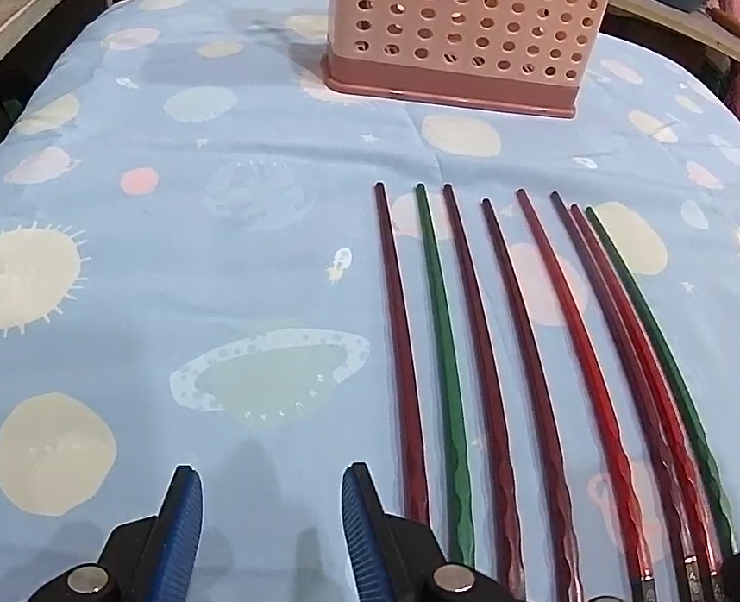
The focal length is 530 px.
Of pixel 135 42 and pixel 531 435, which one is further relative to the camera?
pixel 135 42

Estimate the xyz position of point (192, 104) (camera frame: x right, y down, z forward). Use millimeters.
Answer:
(-104, -123, 298)

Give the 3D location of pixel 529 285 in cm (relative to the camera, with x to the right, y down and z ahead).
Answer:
(7.5, -0.8, 24.1)

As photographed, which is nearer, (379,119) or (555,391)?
(555,391)

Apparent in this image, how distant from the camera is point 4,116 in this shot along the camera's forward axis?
42.4cm

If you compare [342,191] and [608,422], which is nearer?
[608,422]

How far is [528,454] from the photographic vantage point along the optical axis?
0.187 metres

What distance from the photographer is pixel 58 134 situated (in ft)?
0.878

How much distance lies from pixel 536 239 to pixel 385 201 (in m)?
0.079

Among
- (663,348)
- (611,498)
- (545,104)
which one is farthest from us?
(545,104)

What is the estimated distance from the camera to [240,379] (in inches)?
7.37

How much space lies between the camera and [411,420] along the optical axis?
187 millimetres

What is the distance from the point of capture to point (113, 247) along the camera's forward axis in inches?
8.56

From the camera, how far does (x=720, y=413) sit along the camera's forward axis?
0.702 feet

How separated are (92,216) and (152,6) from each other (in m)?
0.316

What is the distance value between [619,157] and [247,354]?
0.952 feet

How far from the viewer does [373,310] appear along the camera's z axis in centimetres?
21.6

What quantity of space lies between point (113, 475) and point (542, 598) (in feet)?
0.500

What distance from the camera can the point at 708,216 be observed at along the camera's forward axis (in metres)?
0.316

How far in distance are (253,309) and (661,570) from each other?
0.195m

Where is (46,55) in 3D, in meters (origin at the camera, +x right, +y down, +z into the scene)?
(-0.283, -0.235, 0.383)

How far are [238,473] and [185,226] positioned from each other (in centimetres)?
12.1

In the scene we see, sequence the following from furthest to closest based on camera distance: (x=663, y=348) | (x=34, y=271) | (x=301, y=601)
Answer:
(x=663, y=348)
(x=34, y=271)
(x=301, y=601)
